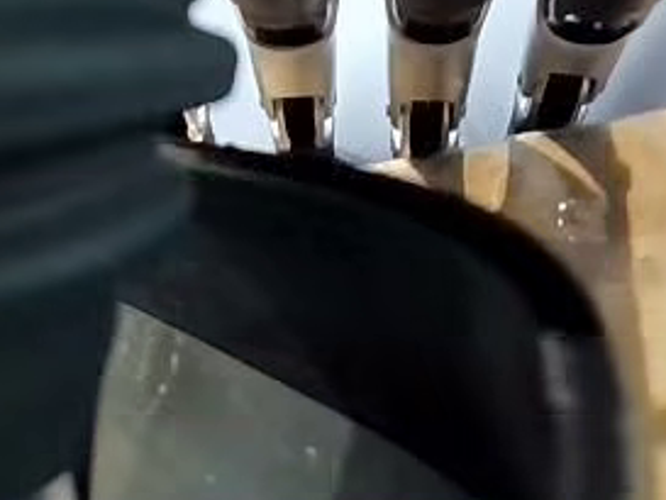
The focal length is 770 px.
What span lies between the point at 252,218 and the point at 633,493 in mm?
69

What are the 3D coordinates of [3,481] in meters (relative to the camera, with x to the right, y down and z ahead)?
(-0.027, 0.019, 0.063)

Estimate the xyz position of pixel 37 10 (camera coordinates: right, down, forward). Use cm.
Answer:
(-1.8, -1.5, 5.1)

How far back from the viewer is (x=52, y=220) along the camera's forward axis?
0.057 m

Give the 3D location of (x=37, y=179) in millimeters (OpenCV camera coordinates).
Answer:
(-20, -5, 55)

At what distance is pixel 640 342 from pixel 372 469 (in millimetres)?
47

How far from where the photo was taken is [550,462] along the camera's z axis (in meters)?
0.084

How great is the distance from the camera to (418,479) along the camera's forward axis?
12.1cm

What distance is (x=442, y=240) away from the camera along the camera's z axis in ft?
0.335

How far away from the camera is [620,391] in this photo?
8.6 cm

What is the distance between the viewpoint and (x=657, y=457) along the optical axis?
100mm

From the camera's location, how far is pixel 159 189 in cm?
6.4

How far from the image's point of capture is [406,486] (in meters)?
0.121

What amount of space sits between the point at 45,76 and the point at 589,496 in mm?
63

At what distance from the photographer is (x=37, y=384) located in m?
0.061
